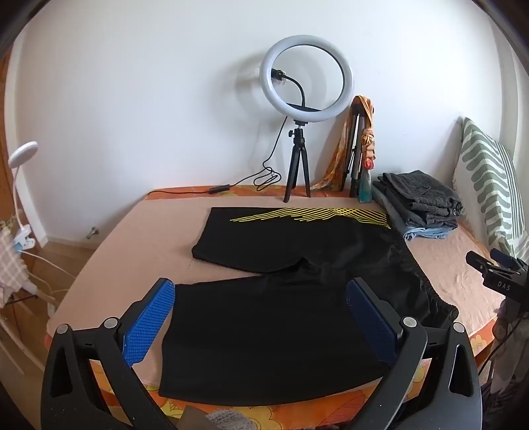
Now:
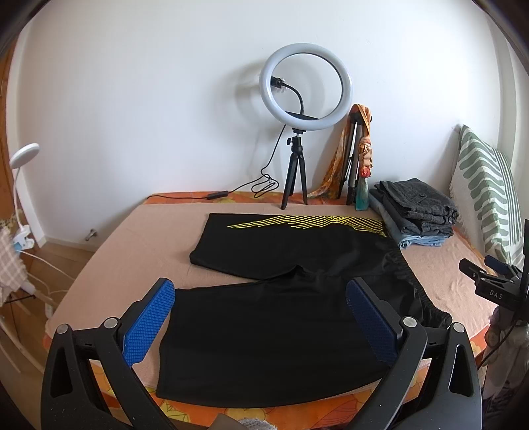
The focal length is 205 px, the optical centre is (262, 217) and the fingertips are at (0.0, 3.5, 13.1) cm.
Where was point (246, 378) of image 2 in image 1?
[249, 375]
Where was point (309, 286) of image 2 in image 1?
[314, 279]
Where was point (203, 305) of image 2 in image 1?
[205, 300]
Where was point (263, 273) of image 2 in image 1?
[266, 266]
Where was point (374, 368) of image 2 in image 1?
[378, 363]
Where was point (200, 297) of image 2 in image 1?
[202, 292]
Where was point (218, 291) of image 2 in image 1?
[220, 285]
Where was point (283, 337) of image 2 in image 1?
[288, 331]
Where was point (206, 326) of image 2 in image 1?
[209, 322]
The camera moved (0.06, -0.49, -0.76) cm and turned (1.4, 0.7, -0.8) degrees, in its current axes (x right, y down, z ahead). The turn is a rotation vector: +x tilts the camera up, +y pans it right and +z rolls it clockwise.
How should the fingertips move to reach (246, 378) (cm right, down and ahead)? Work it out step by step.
In image 1: (249, 375)
Lens distortion: too large to triangulate
Depth ≈ 18.3 cm
Right of the camera ≈ -1.8 cm
Down from the camera ≈ 18.7 cm
From the fingertips = (right, down, depth) − fingertips = (-1.8, 18.7, 18.3) − (0.0, 3.5, 13.1) = (-1.8, 15.2, 5.2) cm
Would the fingertips close on that exact spot? no
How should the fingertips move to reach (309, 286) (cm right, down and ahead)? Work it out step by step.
In image 1: (314, 279)
Lens distortion: small
With the camera's turn undone = (314, 279) rotated by (-1.4, -0.7, 0.8) degrees = (311, 285)
Disparity in x = 311 − 309 = 2 px, too small to triangulate
Depth ≈ 30.4 cm
Right of the camera ≈ 7.5 cm
Down from the camera ≈ 11.0 cm
From the fingertips = (right, down, depth) − fingertips = (7.5, 11.0, 30.4) − (0.0, 3.5, 13.1) = (7.5, 7.5, 17.3) cm
Would the fingertips close on that exact spot? no
